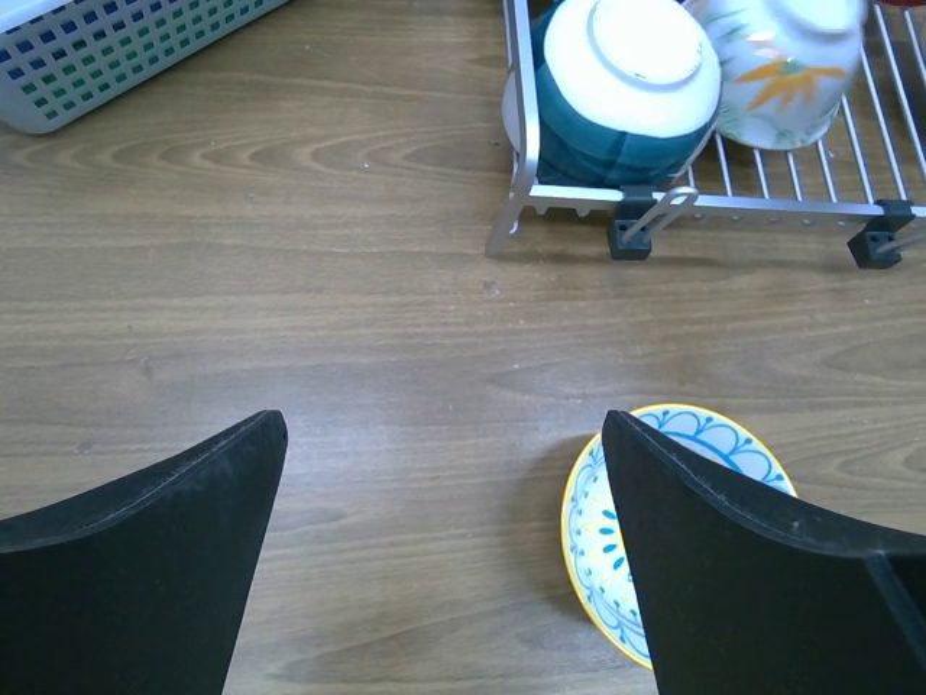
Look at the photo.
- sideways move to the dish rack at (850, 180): Right: 28 centimeters
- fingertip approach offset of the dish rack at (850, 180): 27 centimeters
